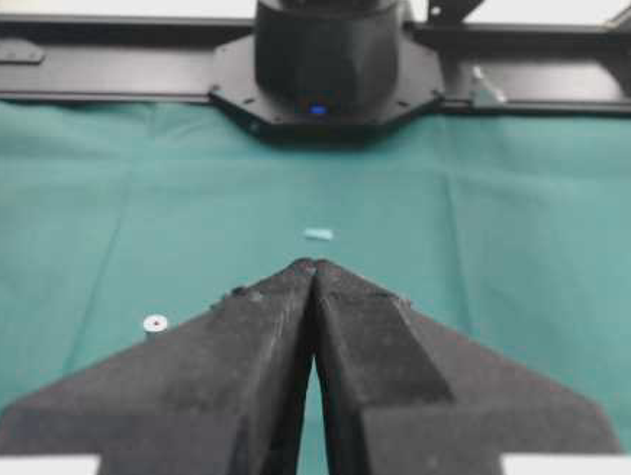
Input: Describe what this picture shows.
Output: A dark two-fingered gripper points over a green cloth holding a small white ring-shaped object and a small pale blue piece, with a black robot base mounted on a dark metal rail behind.
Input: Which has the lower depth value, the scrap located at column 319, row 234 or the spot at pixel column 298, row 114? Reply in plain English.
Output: For the scrap located at column 319, row 234 versus the spot at pixel column 298, row 114, closer to the camera is the scrap located at column 319, row 234.
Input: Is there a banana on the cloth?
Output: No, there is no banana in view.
